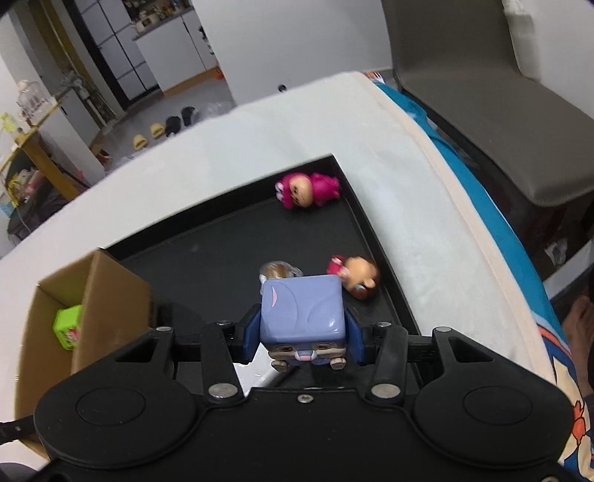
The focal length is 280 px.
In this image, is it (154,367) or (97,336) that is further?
(97,336)

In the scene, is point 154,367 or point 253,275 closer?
point 154,367

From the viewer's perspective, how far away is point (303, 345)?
117 mm

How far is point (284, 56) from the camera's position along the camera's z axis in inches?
44.34

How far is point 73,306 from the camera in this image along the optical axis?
0.797 feet

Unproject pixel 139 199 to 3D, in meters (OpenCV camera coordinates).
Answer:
(-0.281, -0.080, 0.403)

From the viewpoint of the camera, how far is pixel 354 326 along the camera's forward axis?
107mm

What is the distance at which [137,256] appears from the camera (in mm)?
321

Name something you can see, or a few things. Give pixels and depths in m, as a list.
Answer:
- grey chair (482, 92): 0.407 m
- box (111, 296): 0.188 m
- black tray (208, 267): 0.279 m

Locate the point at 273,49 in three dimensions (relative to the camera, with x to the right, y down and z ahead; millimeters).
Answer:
(-158, -951, 1085)

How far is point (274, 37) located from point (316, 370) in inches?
54.24

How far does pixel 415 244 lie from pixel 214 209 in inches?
8.59

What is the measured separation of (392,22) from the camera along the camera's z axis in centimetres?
40.8

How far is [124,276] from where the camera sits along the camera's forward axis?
211 mm

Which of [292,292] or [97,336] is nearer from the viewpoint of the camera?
[292,292]

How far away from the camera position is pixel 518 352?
0.154 meters

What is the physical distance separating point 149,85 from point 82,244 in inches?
110.02

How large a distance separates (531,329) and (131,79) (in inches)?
131.57
